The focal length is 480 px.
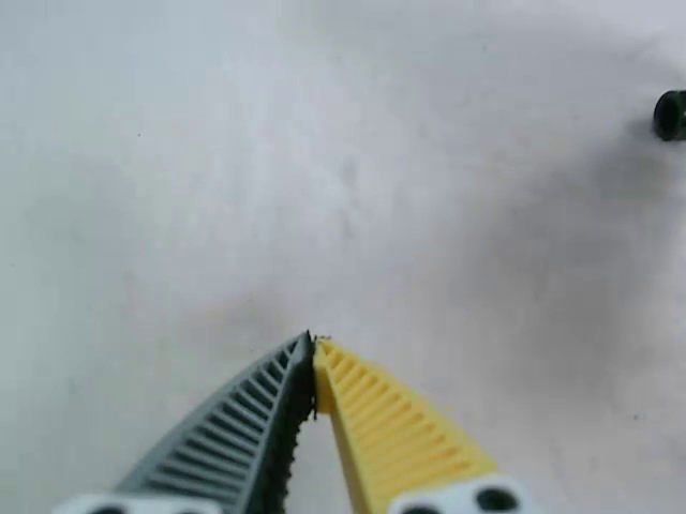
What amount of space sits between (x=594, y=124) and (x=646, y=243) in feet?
0.167

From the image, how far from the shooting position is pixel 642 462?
0.477 ft

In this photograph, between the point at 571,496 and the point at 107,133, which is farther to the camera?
the point at 107,133

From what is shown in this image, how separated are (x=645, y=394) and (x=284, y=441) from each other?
119mm

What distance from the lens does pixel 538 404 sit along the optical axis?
15.4cm

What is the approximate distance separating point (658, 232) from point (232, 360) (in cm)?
15.5

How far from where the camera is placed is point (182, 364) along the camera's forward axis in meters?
0.166

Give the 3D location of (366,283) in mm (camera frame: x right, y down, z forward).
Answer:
(8, 8, 172)

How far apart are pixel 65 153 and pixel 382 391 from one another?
0.563 feet

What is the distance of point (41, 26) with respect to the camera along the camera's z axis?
0.230 m

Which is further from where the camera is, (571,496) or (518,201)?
(518,201)

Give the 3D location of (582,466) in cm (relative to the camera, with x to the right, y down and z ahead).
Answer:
(7.2, 6.2, 14.6)

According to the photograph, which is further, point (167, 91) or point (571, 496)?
point (167, 91)

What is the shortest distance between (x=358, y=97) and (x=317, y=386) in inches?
5.03

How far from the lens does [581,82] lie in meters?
0.195

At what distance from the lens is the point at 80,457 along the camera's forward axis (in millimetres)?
158

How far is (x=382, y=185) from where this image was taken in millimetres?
185

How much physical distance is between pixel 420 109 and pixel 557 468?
0.138 m

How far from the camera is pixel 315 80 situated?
0.206 meters

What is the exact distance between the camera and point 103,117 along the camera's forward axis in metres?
0.207

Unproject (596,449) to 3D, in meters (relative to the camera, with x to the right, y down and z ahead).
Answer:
(0.077, 0.058, 0.148)
